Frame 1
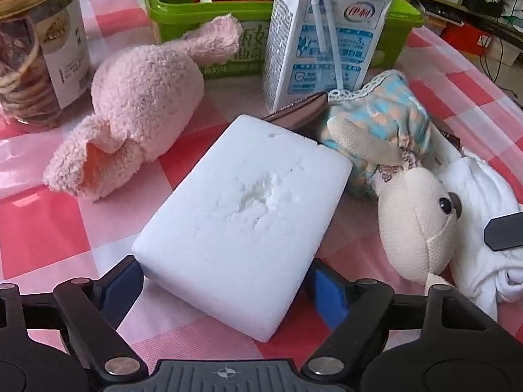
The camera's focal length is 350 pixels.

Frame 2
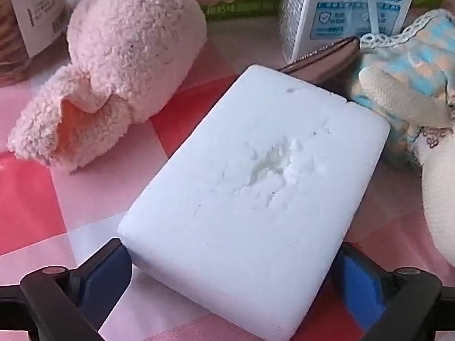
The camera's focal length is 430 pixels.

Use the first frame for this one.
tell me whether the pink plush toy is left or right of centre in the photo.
Left.
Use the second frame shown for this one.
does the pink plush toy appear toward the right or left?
Left.
